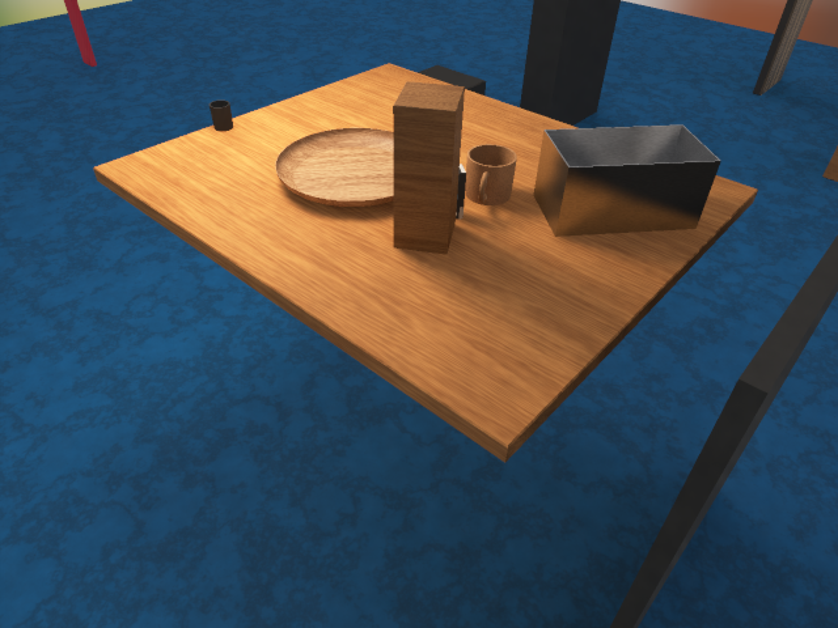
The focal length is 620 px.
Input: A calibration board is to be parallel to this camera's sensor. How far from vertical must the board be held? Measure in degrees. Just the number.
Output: 41
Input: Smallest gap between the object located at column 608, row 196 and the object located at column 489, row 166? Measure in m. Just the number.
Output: 0.038
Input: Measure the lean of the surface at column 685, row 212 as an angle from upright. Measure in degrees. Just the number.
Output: 0
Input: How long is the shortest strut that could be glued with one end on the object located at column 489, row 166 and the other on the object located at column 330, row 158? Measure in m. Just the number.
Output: 0.063
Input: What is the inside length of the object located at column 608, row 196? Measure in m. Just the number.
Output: 0.235
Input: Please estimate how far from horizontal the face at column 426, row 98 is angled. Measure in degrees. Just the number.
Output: 0
